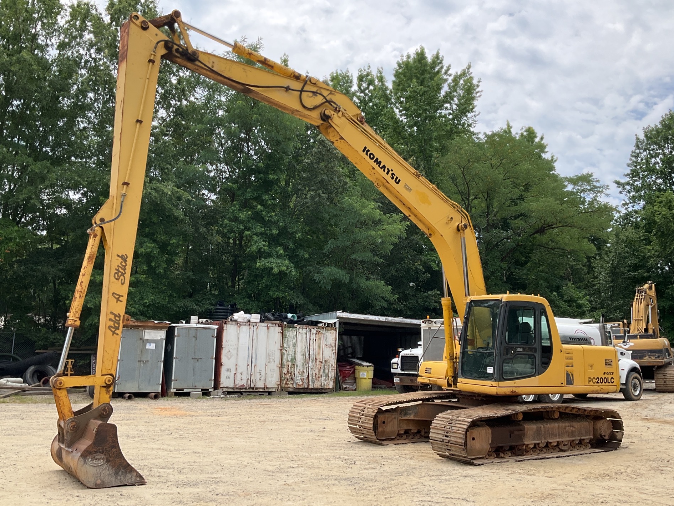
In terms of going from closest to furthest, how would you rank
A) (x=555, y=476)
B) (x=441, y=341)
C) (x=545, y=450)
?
(x=555, y=476) → (x=545, y=450) → (x=441, y=341)

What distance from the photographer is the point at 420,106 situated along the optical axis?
37.7 meters

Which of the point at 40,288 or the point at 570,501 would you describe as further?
the point at 40,288

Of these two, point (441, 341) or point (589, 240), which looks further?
point (589, 240)

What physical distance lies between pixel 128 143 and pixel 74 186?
16.8m

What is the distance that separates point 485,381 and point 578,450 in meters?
2.33

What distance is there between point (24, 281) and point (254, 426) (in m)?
14.9

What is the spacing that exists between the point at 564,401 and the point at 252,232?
13.6 m

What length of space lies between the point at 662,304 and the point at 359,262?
21.3 m

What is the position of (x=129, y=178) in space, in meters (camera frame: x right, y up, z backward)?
(-2.36, 0.85, -6.79)

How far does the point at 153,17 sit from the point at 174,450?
20637 millimetres

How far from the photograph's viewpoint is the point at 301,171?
2804 centimetres

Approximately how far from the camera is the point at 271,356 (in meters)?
19.9

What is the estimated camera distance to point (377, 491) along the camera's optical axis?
6686 mm

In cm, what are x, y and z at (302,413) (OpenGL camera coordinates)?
(-86, -401, -1500)

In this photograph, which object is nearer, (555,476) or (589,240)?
(555,476)

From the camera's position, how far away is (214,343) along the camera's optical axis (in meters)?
18.8

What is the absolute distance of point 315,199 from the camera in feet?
87.7

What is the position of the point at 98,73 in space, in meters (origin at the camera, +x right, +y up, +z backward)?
(-9.26, 6.95, -23.20)

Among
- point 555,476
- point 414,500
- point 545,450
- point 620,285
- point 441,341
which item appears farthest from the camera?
point 620,285

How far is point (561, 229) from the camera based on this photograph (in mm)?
31085

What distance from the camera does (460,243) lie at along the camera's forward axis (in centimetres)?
1023

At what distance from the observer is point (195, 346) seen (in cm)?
1850
